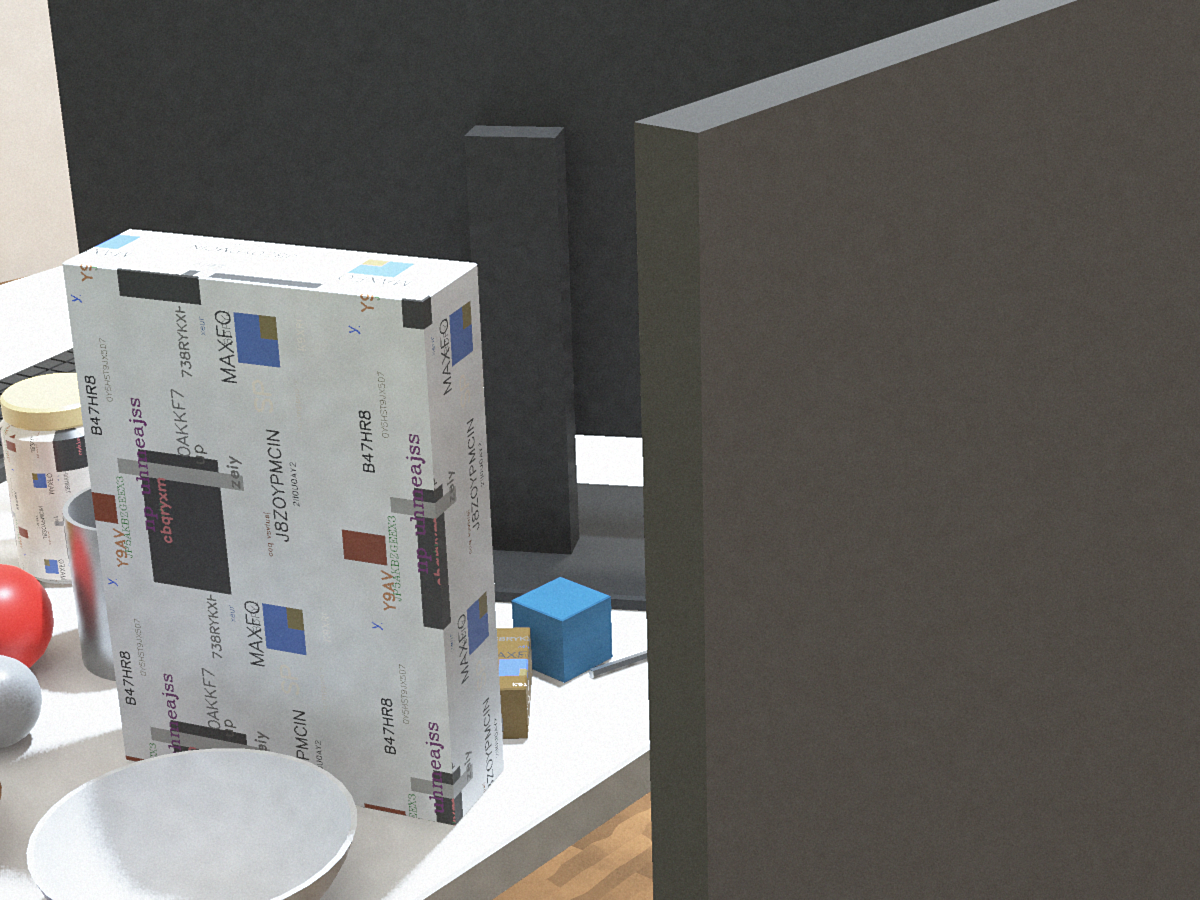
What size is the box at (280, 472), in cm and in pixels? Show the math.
Physical span ≈ 26.7 cm
Edges: (268, 243), (296, 757)
Span in pixels = sqrt((296 - 268)^2 + (757 - 243)^2) = 515 px
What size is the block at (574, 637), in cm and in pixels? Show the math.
Physical span ≈ 5.5 cm
Edges: (548, 583), (589, 669)
Span in pixels = sqrt((589 - 548)^2 + (669 - 583)^2) = 95 px
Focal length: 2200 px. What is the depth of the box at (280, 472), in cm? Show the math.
Depth = focal length * physical span / span in pixels = 2200 * 26.7 / 515 = 114.1 cm
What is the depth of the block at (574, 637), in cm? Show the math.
Depth = focal length * physical span / span in pixels = 2200 * 5.5 / 95 = 127.4 cm
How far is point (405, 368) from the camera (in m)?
1.032
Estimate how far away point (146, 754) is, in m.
1.186
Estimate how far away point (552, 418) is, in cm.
136.3
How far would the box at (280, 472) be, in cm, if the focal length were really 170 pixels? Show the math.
Depth = focal length * physical span / span in pixels = 170 * 26.7 / 515 = 8.8 cm
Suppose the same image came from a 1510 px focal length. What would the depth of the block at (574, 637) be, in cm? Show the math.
Depth = focal length * physical span / span in pixels = 1510 * 5.5 / 95 = 87.4 cm
